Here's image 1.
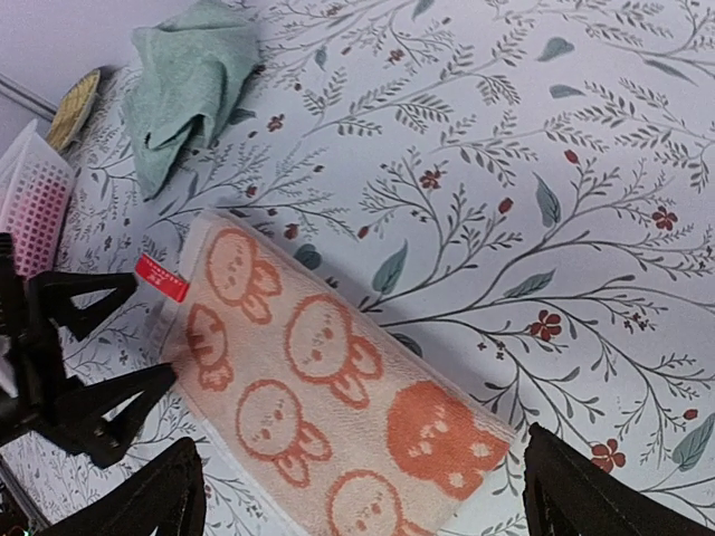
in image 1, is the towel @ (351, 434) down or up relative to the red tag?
down
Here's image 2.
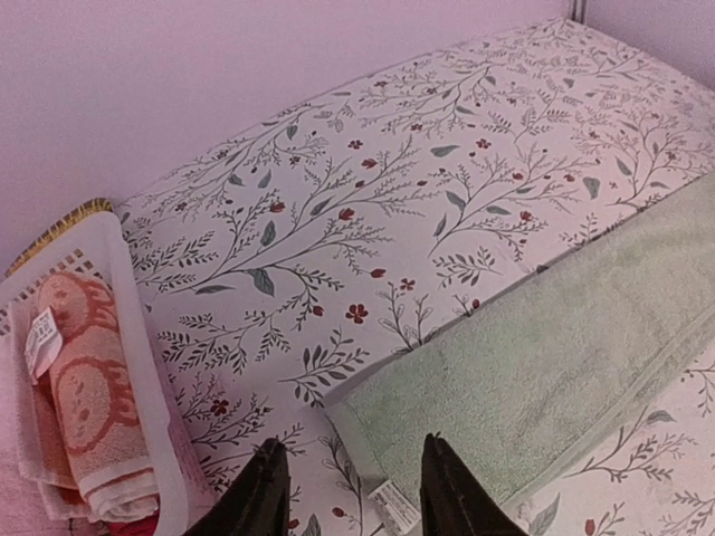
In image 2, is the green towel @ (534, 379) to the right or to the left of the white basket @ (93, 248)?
right
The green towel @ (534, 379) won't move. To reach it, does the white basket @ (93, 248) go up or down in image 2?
down
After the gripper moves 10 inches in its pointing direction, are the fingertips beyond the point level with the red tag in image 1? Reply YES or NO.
YES
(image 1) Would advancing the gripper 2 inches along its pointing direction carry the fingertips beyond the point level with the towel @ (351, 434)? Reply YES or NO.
NO
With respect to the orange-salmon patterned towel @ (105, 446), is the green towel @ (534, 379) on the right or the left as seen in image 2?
right
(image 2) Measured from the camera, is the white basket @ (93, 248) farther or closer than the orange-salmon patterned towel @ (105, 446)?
farther
